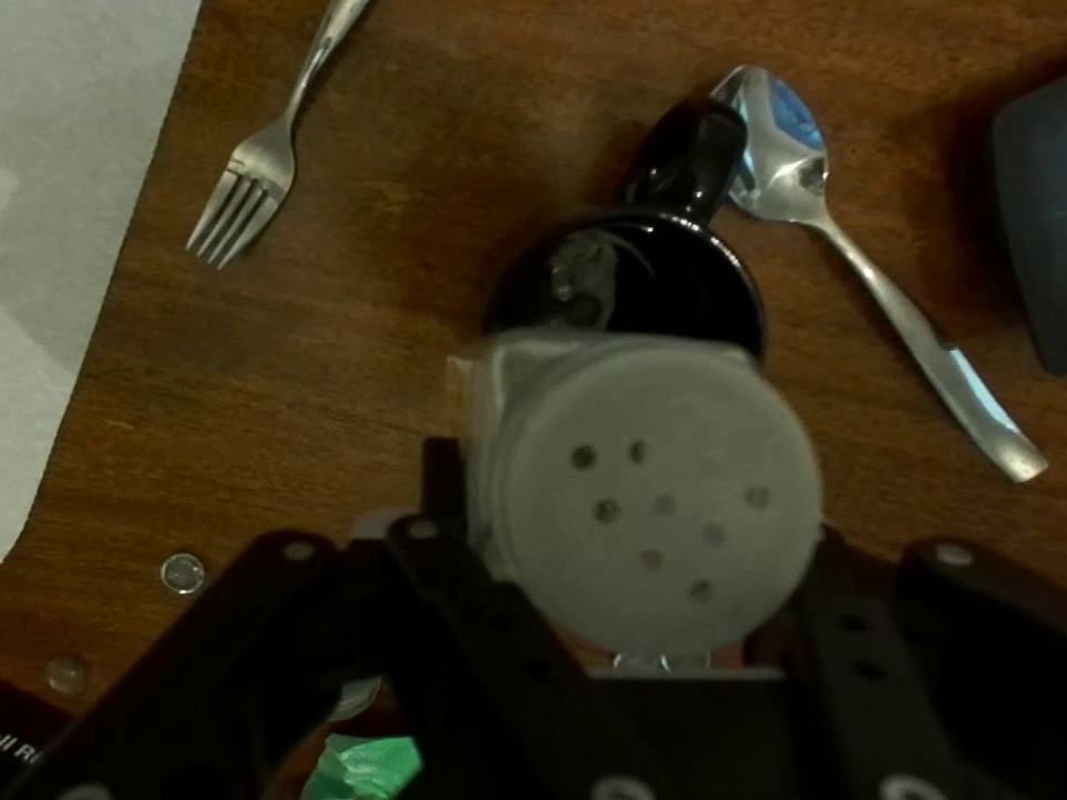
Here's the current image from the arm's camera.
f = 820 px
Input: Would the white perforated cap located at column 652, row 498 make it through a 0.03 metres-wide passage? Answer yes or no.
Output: No
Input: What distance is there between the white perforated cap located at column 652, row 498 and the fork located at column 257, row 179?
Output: Roughly 0.235 metres
